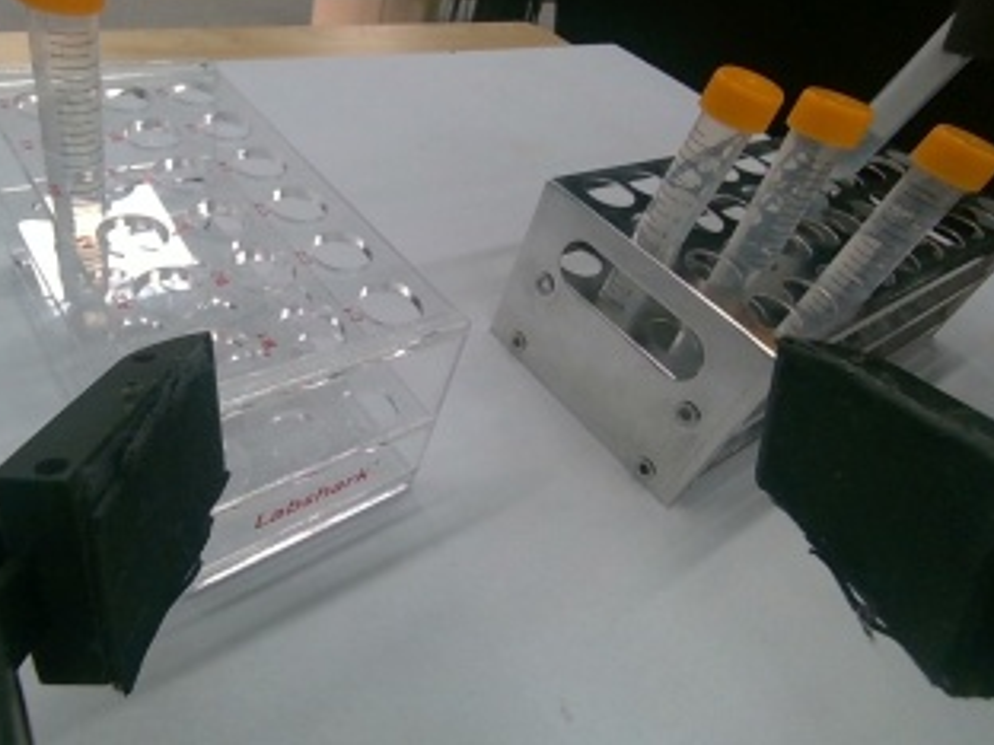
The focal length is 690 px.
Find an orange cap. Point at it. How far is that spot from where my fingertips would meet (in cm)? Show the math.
Where the fingertips would meet: at (482, 375), depth ≈ 11.2 cm
Orange cap: at (957, 157), depth ≈ 19.7 cm
Ahead = object depth − fingertip depth = 19.7 − 11.2 = 8.5 cm
Right of the fingertips ≈ 14.5 cm
Down from the fingertips ≈ -6.1 cm
Distance = √(ahead² + right² + down²) = √(8.5² + 14.5² + (-6.1)²) = 17.9 cm
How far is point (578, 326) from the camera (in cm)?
25.3
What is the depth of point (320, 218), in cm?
20.1
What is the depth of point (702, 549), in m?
0.235
